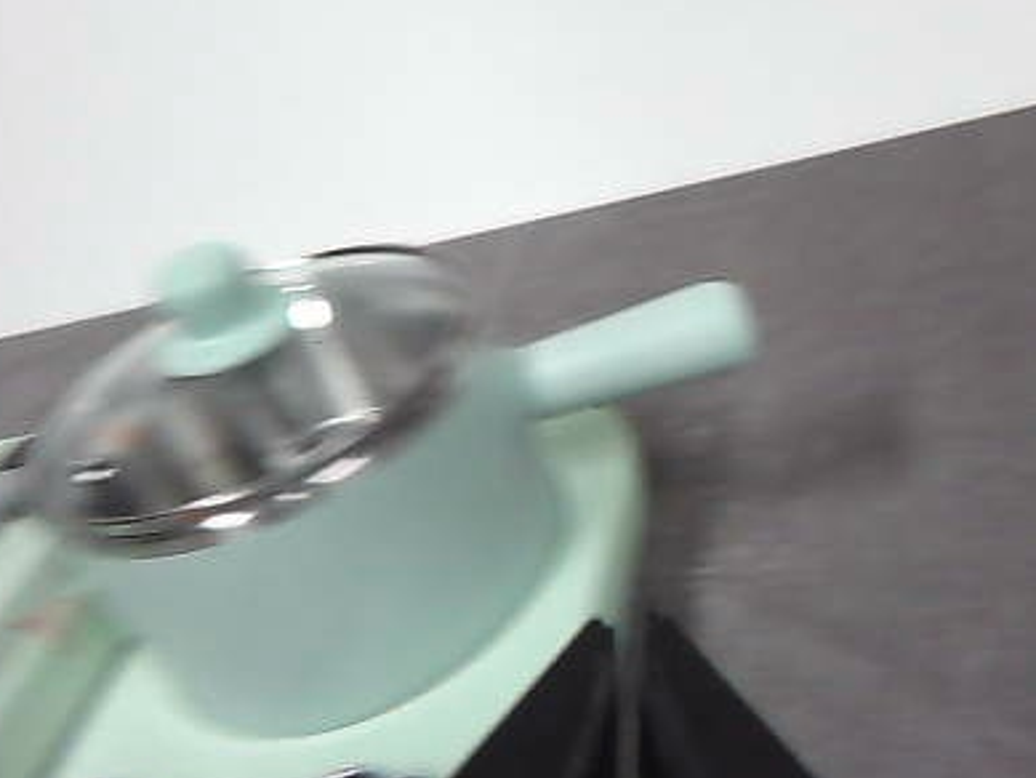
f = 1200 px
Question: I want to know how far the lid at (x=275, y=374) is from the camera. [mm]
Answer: approximately 380 millimetres

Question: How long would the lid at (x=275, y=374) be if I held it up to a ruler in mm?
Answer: approximately 151 millimetres

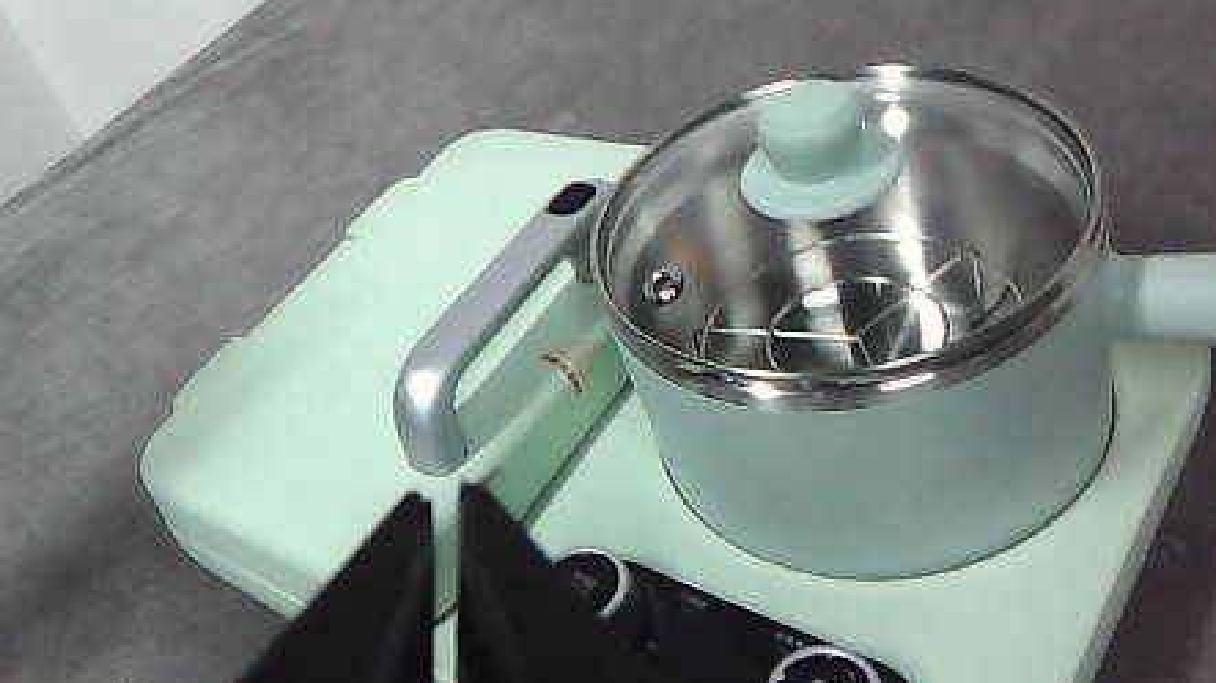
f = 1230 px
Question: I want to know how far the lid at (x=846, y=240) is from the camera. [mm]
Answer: approximately 383 millimetres

